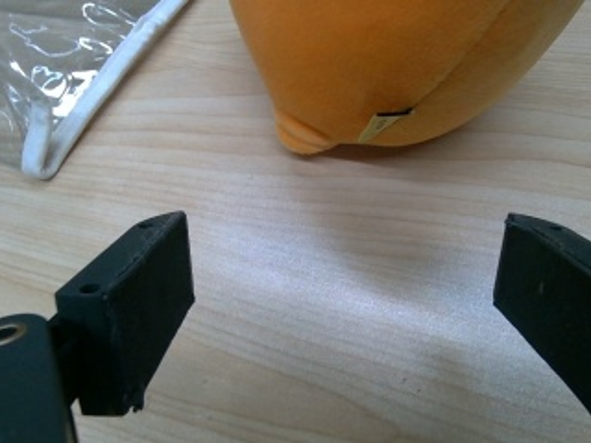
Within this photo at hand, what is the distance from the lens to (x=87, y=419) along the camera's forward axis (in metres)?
0.12

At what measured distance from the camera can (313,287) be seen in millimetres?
134

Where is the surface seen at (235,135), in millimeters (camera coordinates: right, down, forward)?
(-26, -37, 175)

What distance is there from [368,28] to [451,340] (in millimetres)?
91

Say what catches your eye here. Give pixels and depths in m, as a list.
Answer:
- toy [401, 63]: 0.100 m

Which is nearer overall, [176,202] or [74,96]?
[176,202]

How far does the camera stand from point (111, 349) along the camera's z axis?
6.5 centimetres

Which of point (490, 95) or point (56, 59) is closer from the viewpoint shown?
point (490, 95)

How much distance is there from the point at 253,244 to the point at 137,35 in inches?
5.37

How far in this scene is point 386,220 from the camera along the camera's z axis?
144 millimetres

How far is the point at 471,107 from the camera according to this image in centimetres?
11.9

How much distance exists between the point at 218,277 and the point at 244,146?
6.0cm

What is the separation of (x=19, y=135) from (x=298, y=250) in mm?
142

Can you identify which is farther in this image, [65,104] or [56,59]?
[56,59]

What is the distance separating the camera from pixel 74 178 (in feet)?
0.56

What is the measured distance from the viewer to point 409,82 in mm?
103

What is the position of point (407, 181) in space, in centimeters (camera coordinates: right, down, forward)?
(4.3, -1.5, 15.2)

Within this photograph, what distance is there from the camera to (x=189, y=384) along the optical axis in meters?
0.12
